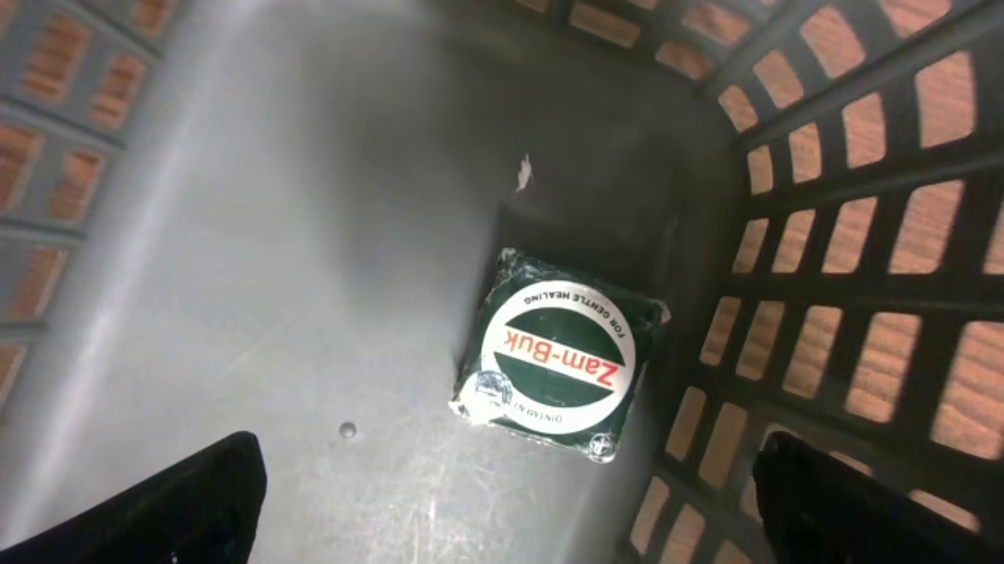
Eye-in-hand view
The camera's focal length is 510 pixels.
Q1. please estimate depth for the package
Options: 18.1 centimetres | 6.0 centimetres | 31.6 centimetres | 10.4 centimetres
A1. 18.1 centimetres

Q2. How wide do my fingers need to spread to hold the package?
Options: 6.1 centimetres | 4.1 centimetres
A2. 6.1 centimetres

